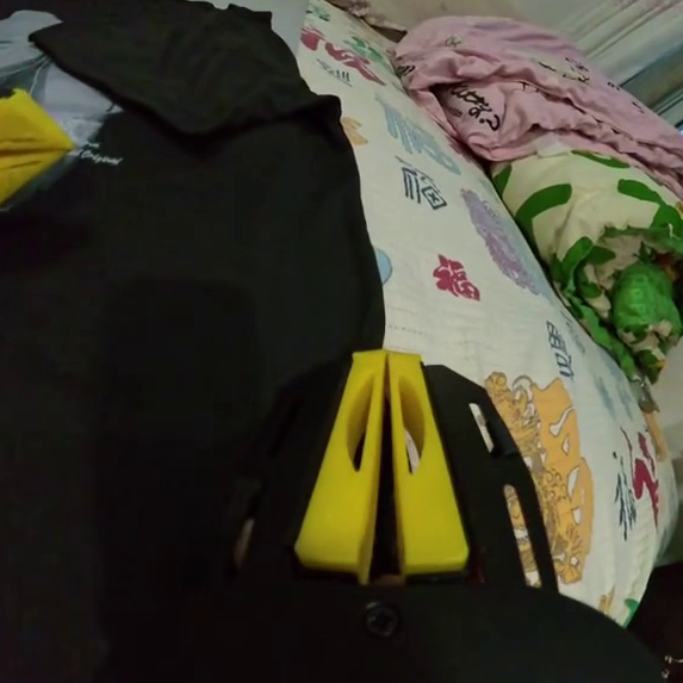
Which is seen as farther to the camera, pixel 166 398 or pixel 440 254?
pixel 440 254

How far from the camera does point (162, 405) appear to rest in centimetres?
11.9

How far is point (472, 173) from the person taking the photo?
533 mm

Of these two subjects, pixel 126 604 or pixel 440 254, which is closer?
pixel 126 604

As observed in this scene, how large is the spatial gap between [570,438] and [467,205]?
31.0 cm

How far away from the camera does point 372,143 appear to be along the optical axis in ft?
1.085

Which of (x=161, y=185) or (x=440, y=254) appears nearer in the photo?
(x=161, y=185)

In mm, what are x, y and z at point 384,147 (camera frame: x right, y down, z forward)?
(44, -221, 345)

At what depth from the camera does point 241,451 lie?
0.129 metres

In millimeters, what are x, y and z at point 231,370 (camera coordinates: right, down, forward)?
(-48, 12, 142)

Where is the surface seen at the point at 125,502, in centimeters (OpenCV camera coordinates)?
(-7.7, 5.4, 9.7)

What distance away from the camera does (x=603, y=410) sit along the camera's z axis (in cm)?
38.4

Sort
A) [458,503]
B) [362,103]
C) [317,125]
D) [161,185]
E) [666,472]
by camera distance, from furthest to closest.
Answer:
[666,472] > [362,103] > [317,125] > [161,185] > [458,503]

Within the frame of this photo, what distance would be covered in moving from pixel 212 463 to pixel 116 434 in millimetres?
38

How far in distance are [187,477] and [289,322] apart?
0.087 metres

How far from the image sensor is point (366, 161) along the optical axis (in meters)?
0.300

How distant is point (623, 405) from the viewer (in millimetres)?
508

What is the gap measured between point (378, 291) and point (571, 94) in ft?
2.620

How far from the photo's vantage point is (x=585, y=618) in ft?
0.114

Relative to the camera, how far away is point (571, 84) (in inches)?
21.28

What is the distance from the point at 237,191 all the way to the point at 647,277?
0.872 meters

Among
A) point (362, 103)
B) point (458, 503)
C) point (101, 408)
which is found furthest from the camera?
point (362, 103)

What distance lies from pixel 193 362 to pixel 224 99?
0.193 m
